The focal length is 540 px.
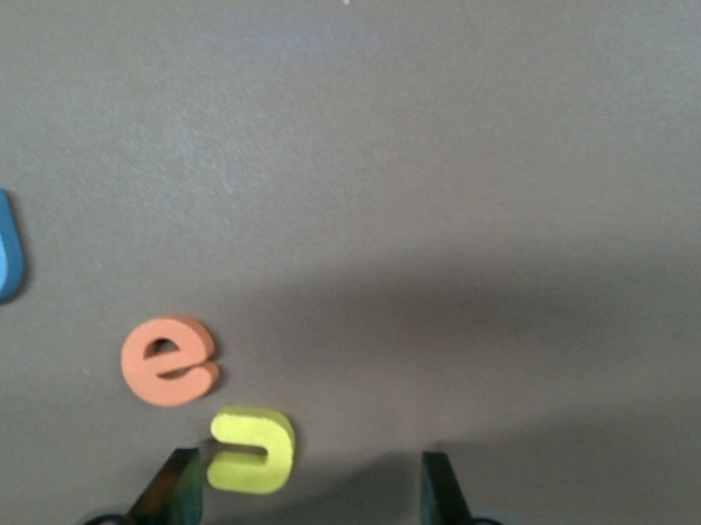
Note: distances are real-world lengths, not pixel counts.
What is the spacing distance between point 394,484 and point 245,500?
4.6 cm

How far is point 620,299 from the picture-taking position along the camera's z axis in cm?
15.6

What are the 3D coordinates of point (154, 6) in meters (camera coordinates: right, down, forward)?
(-0.056, -0.073, 0.153)

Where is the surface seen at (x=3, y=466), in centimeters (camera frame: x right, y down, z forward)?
(-10.6, 6.2, 16.0)

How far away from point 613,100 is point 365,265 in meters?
0.09

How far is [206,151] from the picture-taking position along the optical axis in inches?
6.09

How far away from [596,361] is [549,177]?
5.6 cm

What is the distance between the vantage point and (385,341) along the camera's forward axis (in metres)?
0.16

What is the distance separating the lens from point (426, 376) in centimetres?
15.7

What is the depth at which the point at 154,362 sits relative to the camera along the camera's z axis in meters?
0.15

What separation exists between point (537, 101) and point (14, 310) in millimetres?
164

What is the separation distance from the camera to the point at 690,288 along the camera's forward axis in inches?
6.12

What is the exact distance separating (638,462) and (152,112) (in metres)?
0.18

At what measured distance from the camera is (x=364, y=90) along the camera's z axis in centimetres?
15.3

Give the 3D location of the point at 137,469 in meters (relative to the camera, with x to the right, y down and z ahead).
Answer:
(-0.065, 0.063, 0.160)

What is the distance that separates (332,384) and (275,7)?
11.0cm

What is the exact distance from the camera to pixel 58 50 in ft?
0.51

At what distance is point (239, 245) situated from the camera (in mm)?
156
